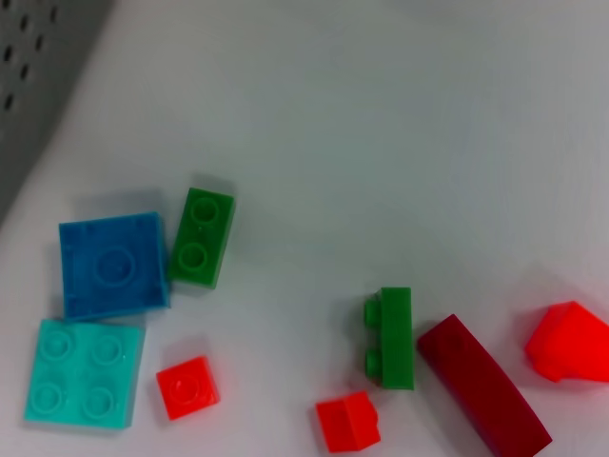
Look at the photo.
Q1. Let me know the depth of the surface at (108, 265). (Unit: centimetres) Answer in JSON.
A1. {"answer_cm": 19}

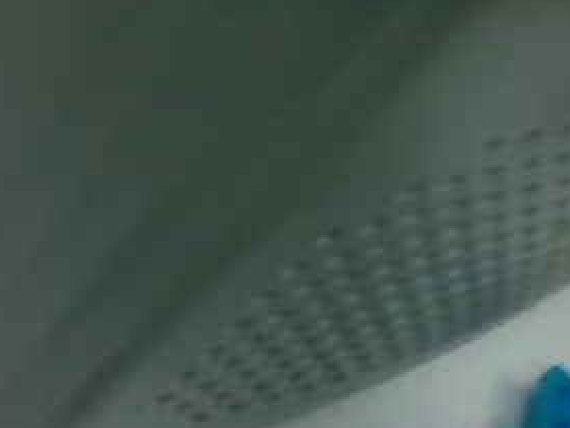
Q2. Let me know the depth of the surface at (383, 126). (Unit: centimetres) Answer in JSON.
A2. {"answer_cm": 17}

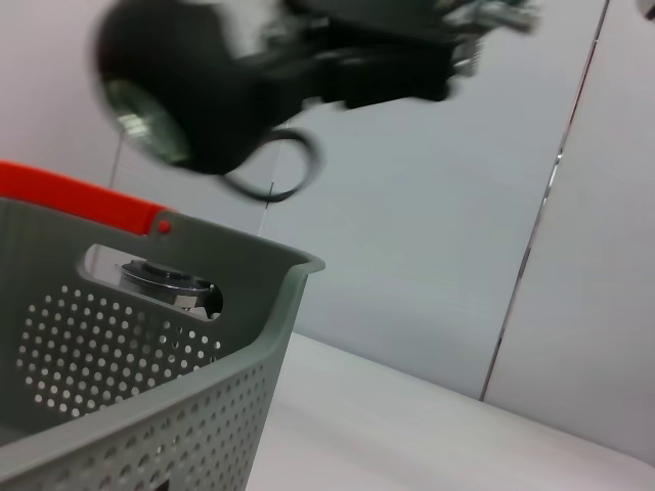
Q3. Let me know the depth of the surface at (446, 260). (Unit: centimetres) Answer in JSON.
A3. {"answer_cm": 85}

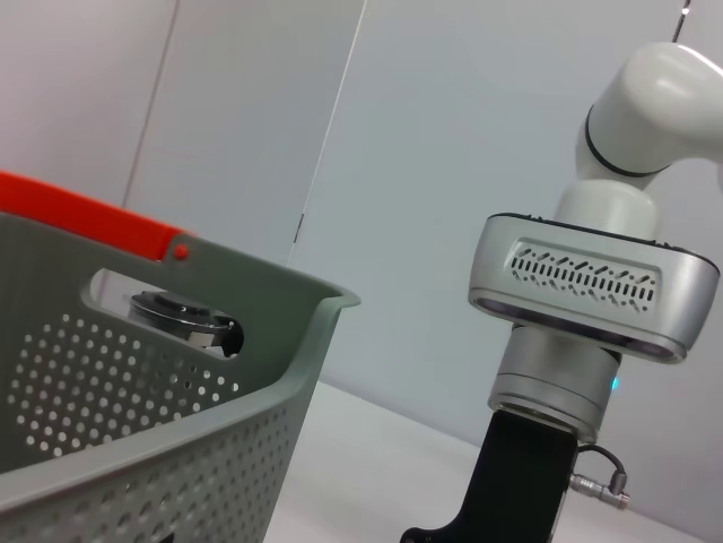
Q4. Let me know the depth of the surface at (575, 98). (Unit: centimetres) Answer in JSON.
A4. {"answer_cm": 82}

